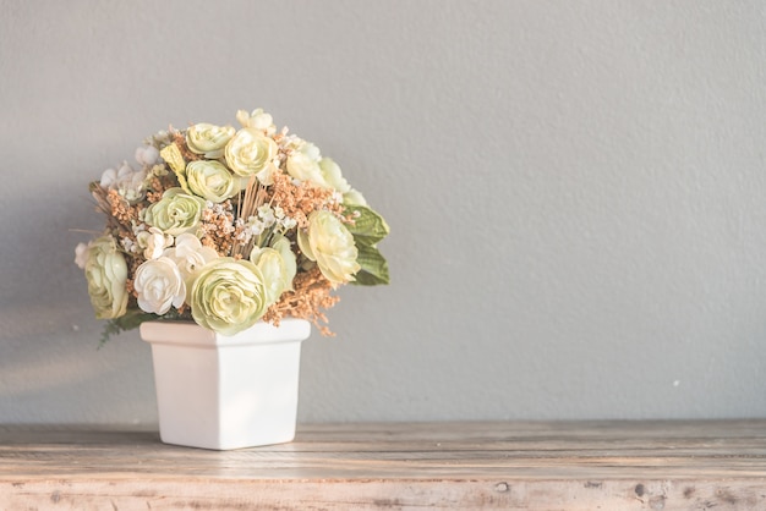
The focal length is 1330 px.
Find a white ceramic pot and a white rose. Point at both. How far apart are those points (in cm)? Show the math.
White ceramic pot: at (226, 383), depth ≈ 94.1 cm
White rose: at (159, 286), depth ≈ 91.2 cm
Offset across the image ≈ 8.1 cm
Depth offset = 94.1 - 91.2 = 2.9 cm
Straight-line distance = sqrt(offset across the image^2 + depth offset^2) = sqrt(8.1^2 + 2.9^2) = 8.6 cm
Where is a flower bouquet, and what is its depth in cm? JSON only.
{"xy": [228, 231], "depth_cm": 92.7}
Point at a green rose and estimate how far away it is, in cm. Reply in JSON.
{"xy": [107, 278], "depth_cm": 94.2}
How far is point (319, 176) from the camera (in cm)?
96.3
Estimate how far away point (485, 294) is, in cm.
108.2
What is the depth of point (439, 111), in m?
1.080
